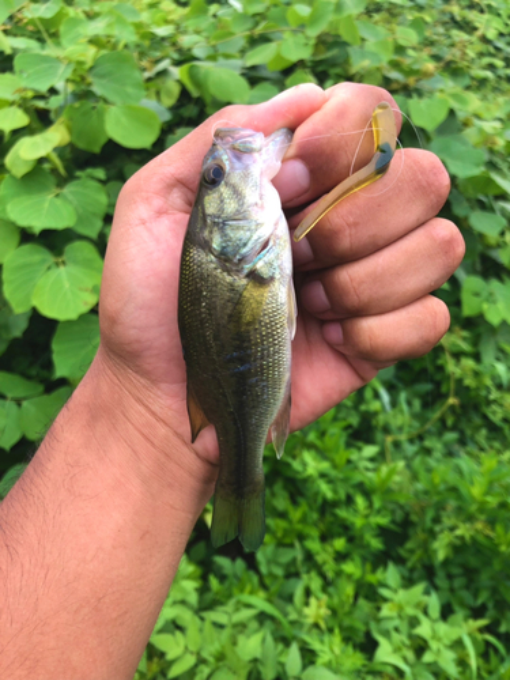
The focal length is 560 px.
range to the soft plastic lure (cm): 19
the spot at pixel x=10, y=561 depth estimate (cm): 19
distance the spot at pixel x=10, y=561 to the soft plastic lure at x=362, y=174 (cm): 18
